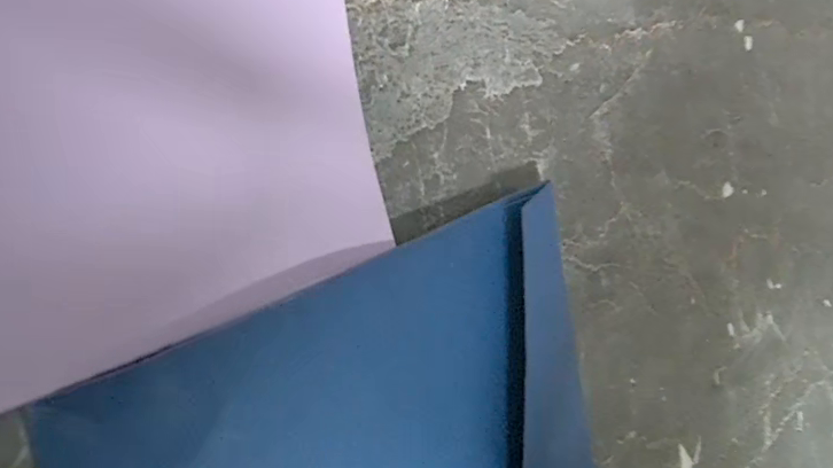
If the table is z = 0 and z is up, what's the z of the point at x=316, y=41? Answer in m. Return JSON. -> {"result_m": 0.000}
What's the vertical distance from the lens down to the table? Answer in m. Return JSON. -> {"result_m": 0.106}
